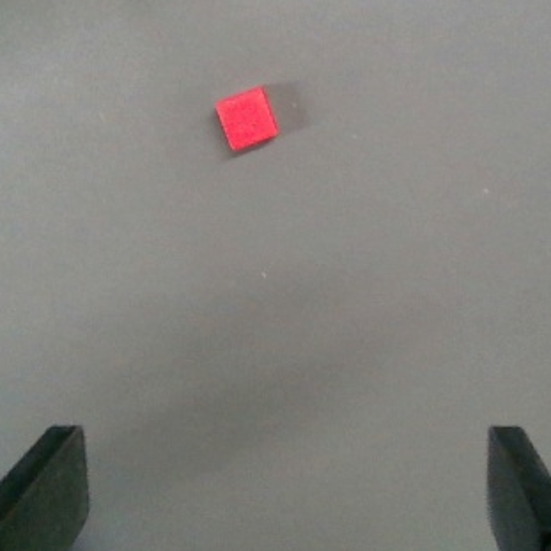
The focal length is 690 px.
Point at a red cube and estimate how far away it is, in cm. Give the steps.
Location: (248, 123)
Edge pixels: (223, 127), (272, 110)
Size in pixels = √((272 − 223)² + (127 − 110)²) = 52 px
Actual size ≈ 3.8 cm
Distance from the camera = focal length × actual size ÷ size in pixels = 690 × 3.8 ÷ 52 = 50.4 cm
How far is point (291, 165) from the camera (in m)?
0.539
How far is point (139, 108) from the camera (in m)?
0.524
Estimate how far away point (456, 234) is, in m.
0.554
